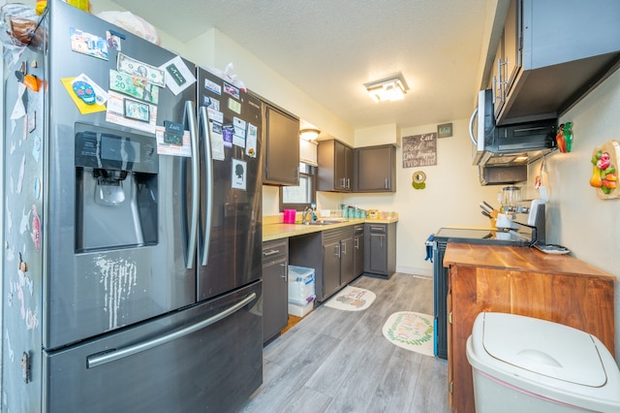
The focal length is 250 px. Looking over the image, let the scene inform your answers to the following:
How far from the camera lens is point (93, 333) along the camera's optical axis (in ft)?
2.72

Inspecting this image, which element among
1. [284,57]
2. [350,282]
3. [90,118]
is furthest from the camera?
[350,282]

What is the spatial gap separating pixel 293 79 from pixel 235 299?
232cm

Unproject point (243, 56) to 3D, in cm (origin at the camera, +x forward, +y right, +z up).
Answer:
(217, -57, 129)

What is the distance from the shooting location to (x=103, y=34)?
845mm

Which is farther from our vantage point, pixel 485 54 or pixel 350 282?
pixel 350 282

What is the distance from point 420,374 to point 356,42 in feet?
8.34

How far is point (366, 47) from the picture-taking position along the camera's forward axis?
213 cm

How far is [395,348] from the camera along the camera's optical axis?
2006mm

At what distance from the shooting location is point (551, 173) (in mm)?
1714

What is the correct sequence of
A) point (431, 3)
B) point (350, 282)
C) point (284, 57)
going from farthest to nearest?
point (350, 282), point (284, 57), point (431, 3)

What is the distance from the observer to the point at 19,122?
102 cm

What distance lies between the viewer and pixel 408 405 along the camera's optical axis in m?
1.45

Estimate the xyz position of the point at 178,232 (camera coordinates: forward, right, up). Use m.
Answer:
(1.04, -0.54, -0.11)

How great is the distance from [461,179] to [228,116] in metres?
3.72

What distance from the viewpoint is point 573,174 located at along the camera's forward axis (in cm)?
138

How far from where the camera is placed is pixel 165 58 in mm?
1004

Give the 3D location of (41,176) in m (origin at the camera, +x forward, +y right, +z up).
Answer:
(0.79, -0.85, 0.09)

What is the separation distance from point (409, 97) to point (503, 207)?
163 cm

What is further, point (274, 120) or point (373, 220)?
point (373, 220)

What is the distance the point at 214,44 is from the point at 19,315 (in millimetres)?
1966

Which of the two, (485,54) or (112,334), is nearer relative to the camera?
(112,334)

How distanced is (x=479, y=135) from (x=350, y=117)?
89.9 inches
